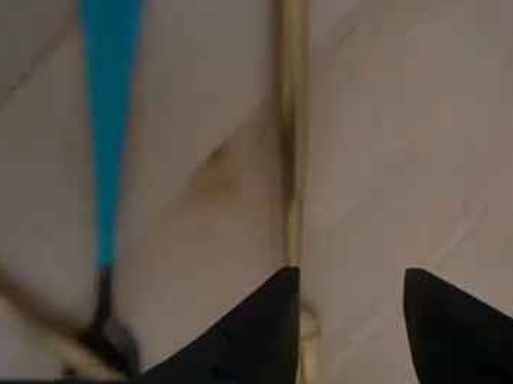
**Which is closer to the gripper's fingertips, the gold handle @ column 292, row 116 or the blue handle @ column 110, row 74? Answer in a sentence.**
The gold handle is nearest.

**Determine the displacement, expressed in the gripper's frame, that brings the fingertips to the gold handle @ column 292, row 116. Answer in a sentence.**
Move 17 mm to the left, 33 mm up and 47 mm forward.

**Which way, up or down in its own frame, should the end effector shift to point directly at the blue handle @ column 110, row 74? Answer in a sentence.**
Go up.

